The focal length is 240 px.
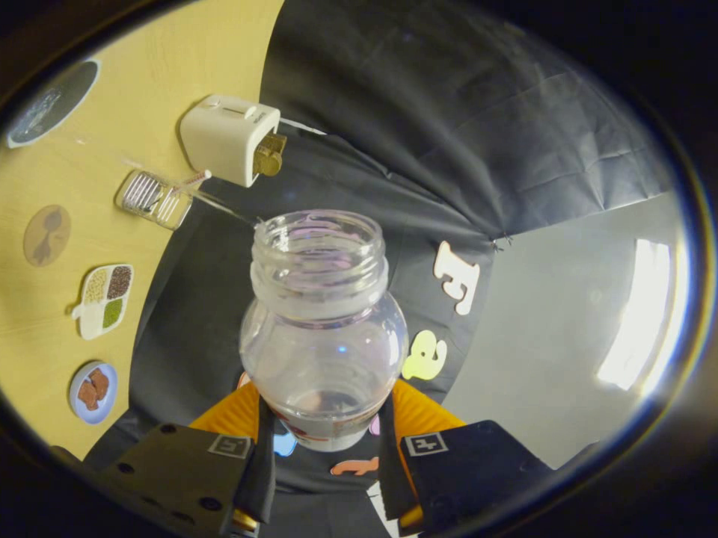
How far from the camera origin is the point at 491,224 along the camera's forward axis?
3.841 ft

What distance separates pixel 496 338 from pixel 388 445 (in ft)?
4.503

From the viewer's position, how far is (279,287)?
0.215 feet

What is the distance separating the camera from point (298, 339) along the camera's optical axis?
7.3 cm

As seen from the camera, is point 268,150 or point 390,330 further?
point 268,150

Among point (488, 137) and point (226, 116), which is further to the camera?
point (488, 137)

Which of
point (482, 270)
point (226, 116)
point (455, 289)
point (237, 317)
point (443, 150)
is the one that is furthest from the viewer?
point (482, 270)

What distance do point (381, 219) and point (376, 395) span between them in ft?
2.992

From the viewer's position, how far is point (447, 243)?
3.586ft

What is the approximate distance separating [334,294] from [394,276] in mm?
868

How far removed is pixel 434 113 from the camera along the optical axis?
639 mm

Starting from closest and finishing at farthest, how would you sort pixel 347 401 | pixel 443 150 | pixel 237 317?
pixel 347 401, pixel 237 317, pixel 443 150

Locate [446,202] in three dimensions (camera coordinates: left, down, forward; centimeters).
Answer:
(-42.4, -36.4, 109.2)

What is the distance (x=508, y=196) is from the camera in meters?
0.934

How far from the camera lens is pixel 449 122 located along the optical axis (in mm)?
655

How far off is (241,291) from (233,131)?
51.9 centimetres

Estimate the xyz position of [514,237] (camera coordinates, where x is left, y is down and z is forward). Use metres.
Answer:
(-0.963, -0.231, 1.286)

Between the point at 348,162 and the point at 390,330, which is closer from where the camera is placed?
the point at 390,330

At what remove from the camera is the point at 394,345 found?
0.275 ft

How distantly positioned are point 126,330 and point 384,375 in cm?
61.0

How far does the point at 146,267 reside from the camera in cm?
39.6

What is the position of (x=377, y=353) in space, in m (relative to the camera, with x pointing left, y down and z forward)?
(-0.007, 0.033, 0.079)

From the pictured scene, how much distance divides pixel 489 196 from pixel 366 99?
0.718m
